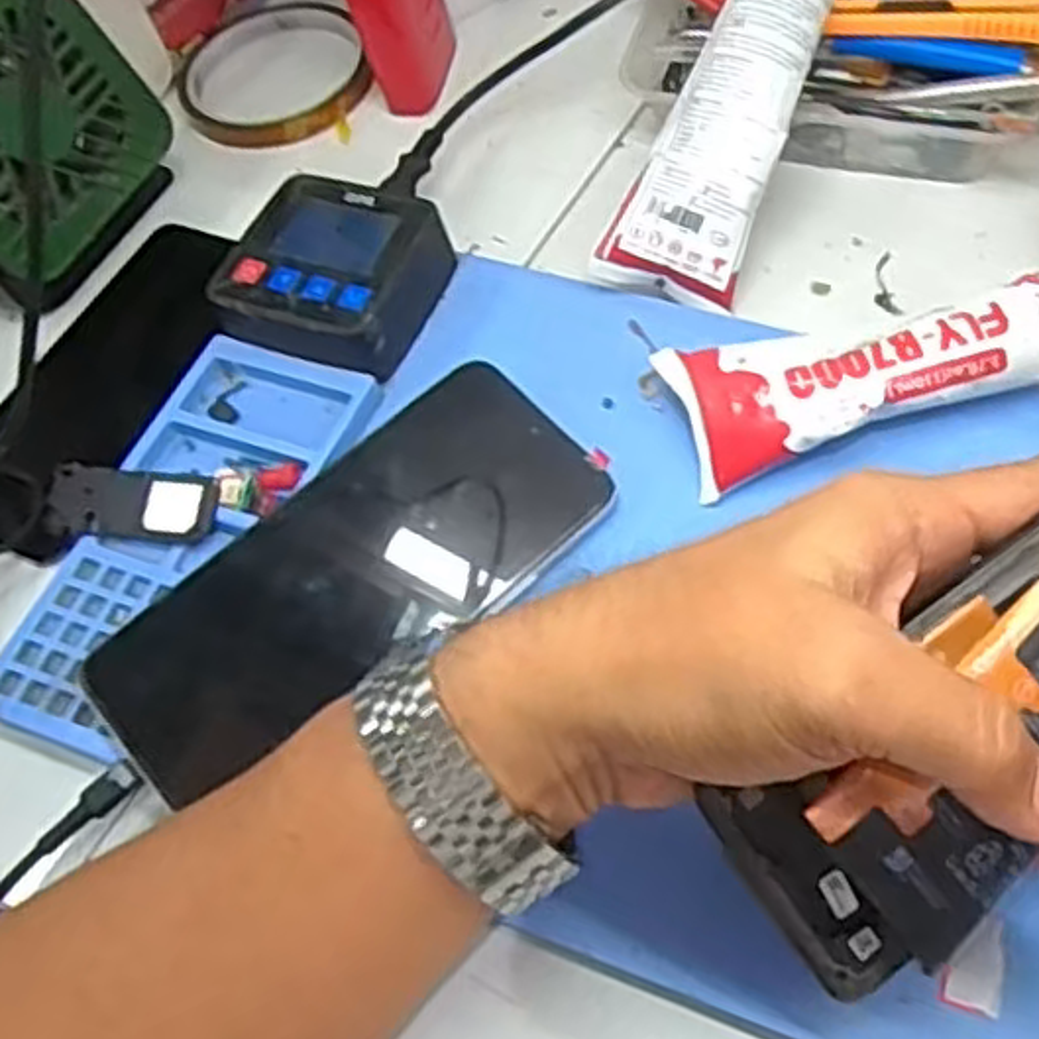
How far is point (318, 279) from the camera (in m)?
0.42
